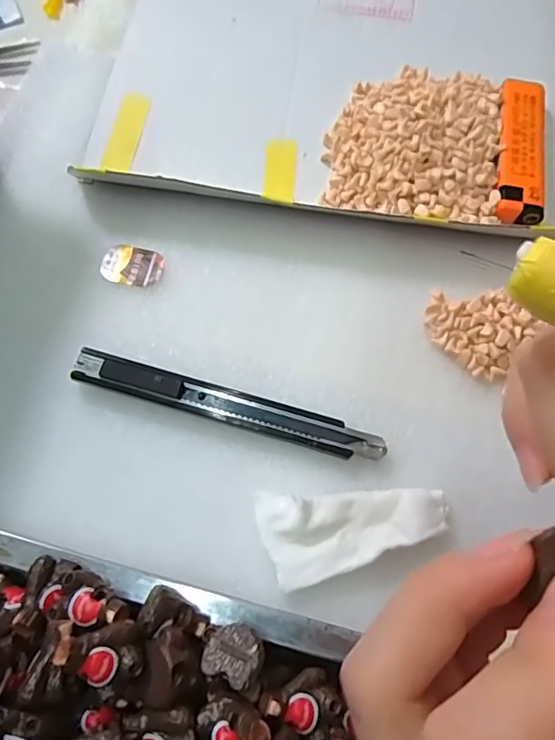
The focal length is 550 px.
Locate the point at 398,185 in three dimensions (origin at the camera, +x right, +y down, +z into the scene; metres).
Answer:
(0.058, -0.089, 0.265)

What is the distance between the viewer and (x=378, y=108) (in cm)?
27.9

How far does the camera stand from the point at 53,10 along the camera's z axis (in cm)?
32.5

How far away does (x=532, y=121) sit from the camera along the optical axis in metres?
0.278

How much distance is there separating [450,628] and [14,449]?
18.6 cm

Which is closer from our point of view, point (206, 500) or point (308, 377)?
point (206, 500)

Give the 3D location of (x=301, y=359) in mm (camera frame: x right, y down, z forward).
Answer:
(11, -5, 251)

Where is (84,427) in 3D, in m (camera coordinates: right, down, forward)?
(-0.083, 0.025, 0.236)

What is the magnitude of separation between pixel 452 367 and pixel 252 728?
16.4 cm

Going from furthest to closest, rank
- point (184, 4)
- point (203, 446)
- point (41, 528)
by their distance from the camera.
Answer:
point (184, 4), point (203, 446), point (41, 528)

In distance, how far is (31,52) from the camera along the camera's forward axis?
31.1 centimetres

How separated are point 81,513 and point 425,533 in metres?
0.135

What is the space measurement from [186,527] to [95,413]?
0.211ft

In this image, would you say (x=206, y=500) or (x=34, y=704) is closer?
(x=34, y=704)

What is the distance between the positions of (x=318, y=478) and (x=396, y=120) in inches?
7.05

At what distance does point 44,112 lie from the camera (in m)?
0.294

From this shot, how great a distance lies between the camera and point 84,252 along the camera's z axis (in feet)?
0.877

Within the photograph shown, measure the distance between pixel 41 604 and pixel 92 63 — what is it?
27.8 centimetres

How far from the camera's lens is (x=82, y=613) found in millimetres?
183

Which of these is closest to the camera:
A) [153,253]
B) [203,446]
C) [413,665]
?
[413,665]

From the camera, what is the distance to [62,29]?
32.1 cm

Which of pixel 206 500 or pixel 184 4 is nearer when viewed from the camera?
pixel 206 500

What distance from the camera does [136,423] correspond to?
0.238 meters
